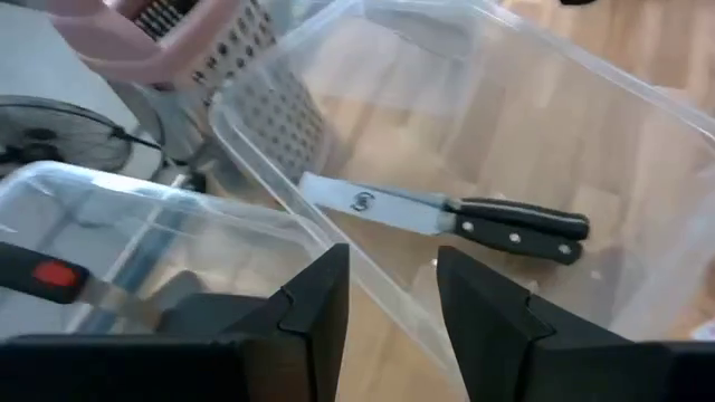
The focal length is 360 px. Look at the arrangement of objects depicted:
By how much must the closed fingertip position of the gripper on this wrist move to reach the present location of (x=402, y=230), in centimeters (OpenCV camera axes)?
(3.1, 0.6, 23.9)

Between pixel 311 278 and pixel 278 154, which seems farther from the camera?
pixel 278 154

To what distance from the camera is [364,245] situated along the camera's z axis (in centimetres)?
34.9

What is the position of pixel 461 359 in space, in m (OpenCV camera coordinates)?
(0.024, 0.036, 0.084)

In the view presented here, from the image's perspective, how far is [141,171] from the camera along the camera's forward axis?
1.611m

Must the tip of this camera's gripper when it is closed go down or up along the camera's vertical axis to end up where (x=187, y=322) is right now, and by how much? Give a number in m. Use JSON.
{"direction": "down", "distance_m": 0.078}

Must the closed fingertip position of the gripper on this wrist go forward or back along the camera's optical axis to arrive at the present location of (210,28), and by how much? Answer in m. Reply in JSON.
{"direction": "forward", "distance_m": 0.110}

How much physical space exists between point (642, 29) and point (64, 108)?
59.61 inches

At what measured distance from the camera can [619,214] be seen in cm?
32.1

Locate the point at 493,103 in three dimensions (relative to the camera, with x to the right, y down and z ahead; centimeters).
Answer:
(15.0, -11.4, 40.7)

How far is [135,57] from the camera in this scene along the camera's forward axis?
20.0 centimetres

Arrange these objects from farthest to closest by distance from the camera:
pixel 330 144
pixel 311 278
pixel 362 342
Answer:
1. pixel 330 144
2. pixel 362 342
3. pixel 311 278

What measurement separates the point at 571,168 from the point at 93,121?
4.710 ft

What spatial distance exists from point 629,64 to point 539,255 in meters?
0.283

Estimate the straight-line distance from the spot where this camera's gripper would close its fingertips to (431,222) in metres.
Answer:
0.186

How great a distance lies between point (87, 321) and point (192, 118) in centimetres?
22.7

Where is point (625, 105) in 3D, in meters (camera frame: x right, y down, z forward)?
(0.278, -0.103, 0.375)

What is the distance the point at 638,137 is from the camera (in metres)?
0.354

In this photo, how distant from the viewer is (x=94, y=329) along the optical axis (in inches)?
12.81

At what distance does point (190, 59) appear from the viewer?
0.705 feet

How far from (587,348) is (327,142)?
1.217 ft

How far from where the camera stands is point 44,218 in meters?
0.267

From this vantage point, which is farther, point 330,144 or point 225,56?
point 330,144

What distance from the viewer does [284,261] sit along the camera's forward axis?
1.160 ft

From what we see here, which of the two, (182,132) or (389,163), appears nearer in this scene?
(182,132)

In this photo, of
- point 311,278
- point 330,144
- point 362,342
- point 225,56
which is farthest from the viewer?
point 330,144

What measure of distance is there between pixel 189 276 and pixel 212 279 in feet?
0.082
